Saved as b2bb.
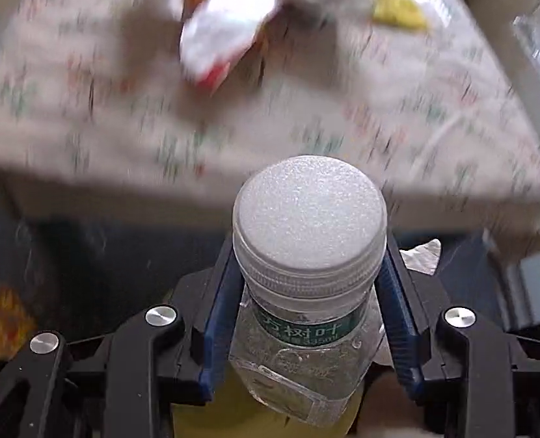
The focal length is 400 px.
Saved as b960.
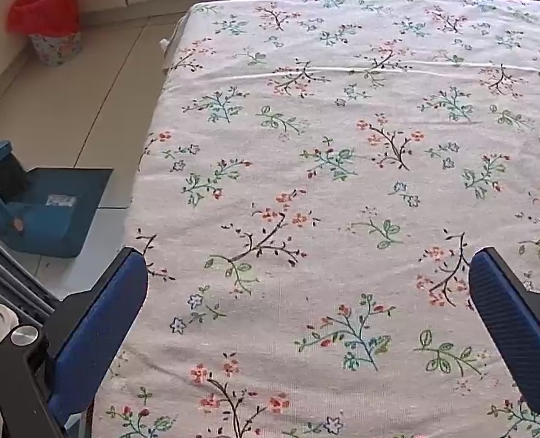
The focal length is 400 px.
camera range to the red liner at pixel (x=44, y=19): 1.012 m.
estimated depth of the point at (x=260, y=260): 0.244 m.
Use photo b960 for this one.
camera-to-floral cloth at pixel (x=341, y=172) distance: 0.278 m.
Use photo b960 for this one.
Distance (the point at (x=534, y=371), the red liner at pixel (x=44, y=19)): 1.379 m.
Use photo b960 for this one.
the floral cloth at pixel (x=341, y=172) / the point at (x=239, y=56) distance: 0.171 m.
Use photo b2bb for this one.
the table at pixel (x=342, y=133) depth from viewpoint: 0.269 m.
